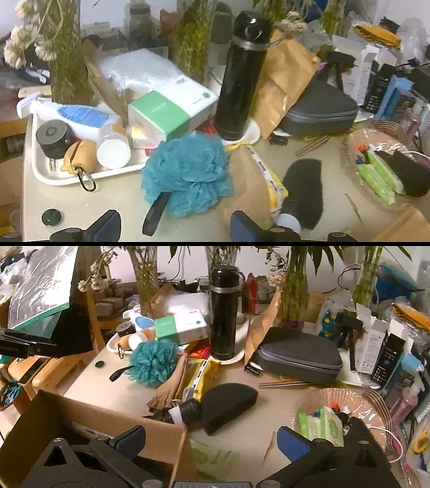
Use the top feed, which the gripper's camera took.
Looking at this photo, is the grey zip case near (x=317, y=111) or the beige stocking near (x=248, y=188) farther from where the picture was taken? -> The grey zip case, I'd say.
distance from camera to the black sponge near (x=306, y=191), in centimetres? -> Maybe 39.8 centimetres.
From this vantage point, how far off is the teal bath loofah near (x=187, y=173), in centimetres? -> Somewhere near 35.5 centimetres.
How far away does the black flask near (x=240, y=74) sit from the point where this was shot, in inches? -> About 17.6 inches.
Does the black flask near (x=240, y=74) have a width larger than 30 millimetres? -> Yes.
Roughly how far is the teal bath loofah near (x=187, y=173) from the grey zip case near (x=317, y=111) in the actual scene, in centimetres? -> About 32.6 centimetres.
